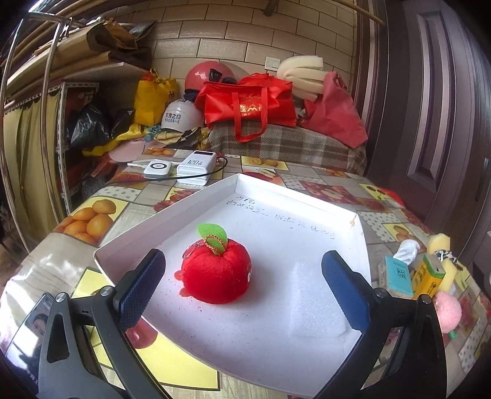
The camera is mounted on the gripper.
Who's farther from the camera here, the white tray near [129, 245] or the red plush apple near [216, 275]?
white tray
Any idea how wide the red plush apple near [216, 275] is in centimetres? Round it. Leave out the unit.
6
